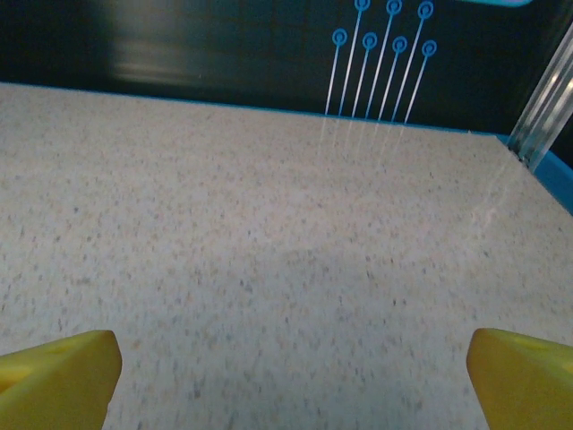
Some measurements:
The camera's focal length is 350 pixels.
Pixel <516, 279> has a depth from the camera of 25.7 cm.
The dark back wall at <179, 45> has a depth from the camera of 42.3 cm.
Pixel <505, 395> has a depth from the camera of 7.9 cm.
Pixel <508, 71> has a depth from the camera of 43.5 cm.
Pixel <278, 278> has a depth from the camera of 23.3 cm.
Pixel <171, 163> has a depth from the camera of 32.5 cm.
